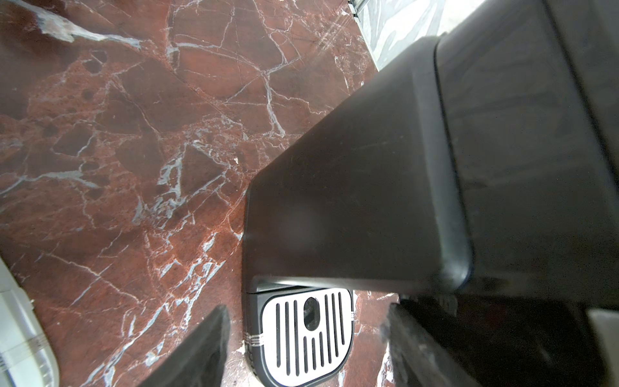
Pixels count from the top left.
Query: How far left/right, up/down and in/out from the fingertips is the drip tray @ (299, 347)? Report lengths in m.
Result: left by 0.01 metres, down by 0.09 metres and forward by 0.04 metres
